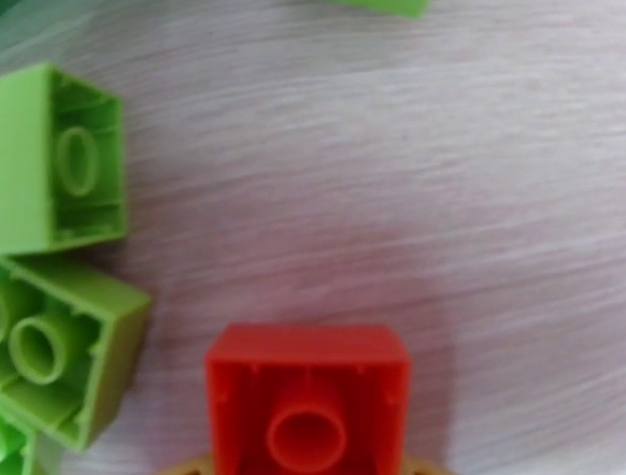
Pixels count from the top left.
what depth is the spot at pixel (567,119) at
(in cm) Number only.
8.8
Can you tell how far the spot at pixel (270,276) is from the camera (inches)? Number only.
3.6
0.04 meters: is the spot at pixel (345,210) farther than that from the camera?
Yes.
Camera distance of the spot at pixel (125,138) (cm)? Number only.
9.1
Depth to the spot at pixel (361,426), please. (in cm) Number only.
7.0
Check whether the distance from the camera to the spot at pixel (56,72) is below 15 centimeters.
Yes.
